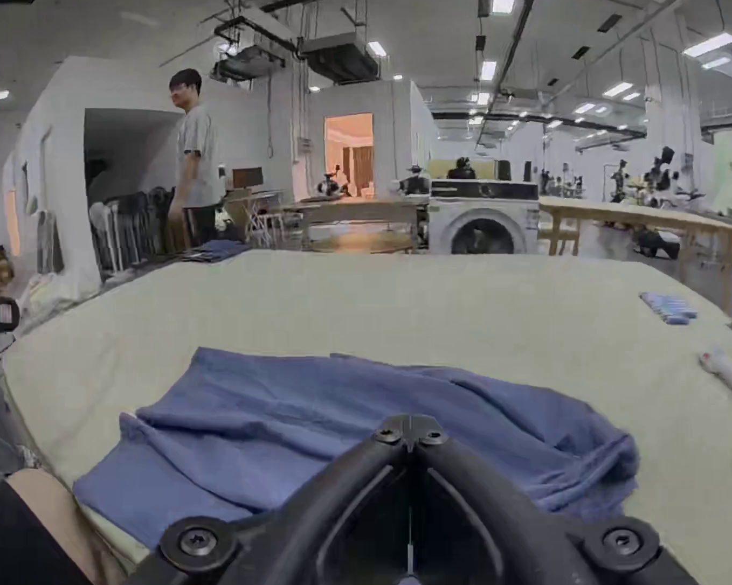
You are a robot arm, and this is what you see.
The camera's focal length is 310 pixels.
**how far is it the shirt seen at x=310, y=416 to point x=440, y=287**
around 51.1 cm

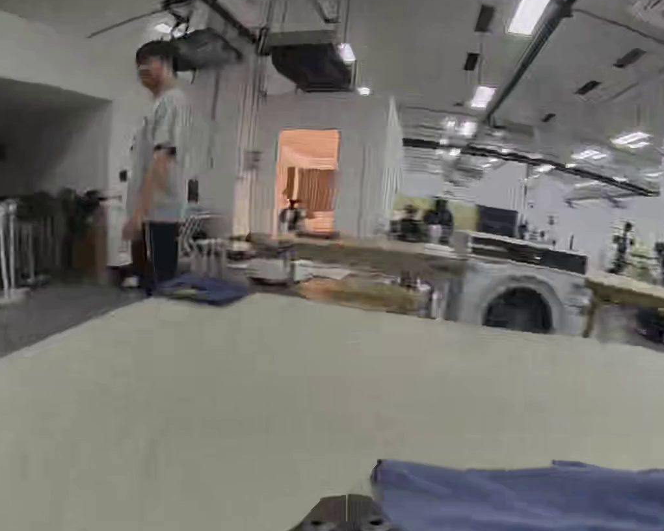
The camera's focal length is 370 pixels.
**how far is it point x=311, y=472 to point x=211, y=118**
around 660.8 cm

